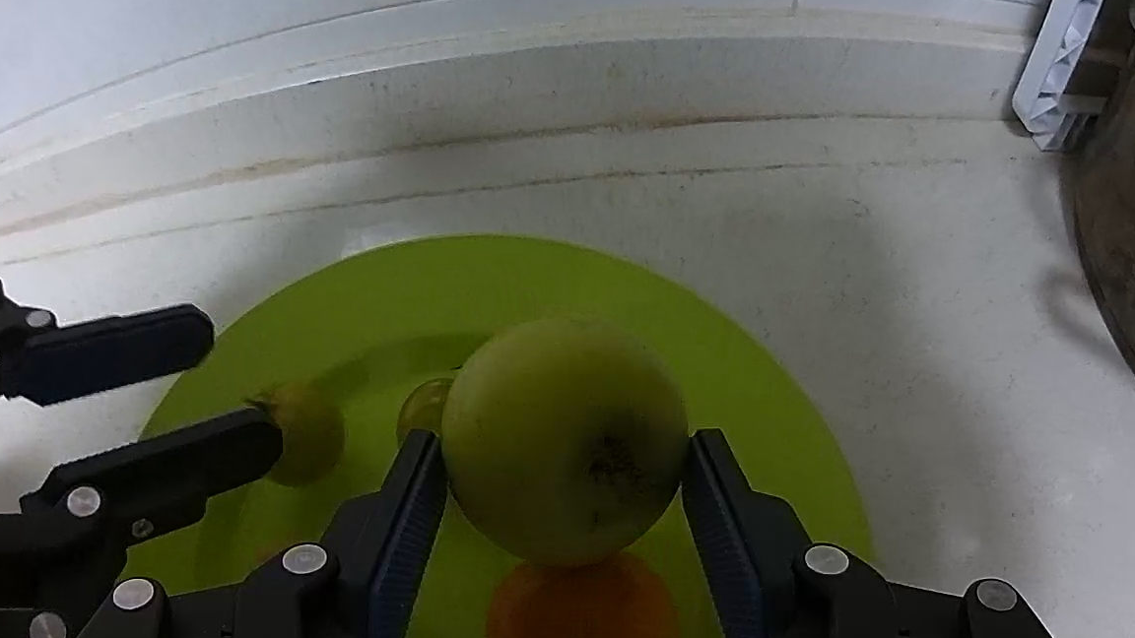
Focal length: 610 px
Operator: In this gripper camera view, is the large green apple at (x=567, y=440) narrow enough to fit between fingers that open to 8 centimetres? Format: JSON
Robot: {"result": true}
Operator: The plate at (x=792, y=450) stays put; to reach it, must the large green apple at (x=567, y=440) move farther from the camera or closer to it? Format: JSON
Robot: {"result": "farther"}
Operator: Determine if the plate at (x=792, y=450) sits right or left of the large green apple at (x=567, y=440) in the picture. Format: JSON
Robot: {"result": "right"}
